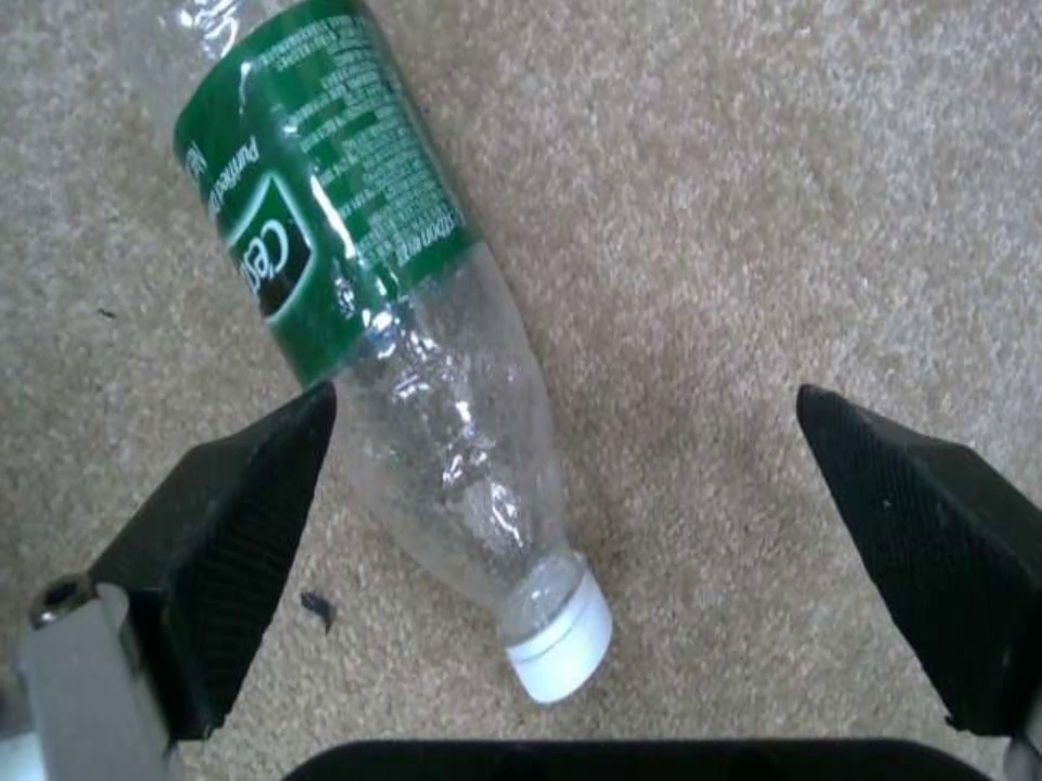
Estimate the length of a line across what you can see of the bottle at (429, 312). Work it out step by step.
Actual size ≈ 6.1 cm
Edge pixels: (297, 378), (502, 277)
Size in pixels = √((502 - 297)² + (378 - 277)²) = 229 px
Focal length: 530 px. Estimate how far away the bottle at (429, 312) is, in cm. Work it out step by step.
Depth = focal length · actual size / size in pixels = 530 · 6.1 / 229 = 14.1 cm
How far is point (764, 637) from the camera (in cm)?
18.5
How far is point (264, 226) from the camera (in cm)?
13.6
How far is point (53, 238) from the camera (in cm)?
16.3
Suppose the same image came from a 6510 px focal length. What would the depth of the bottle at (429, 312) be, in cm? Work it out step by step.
Depth = focal length · actual size / size in pixels = 6510 · 6.1 / 229 = 173.4 cm
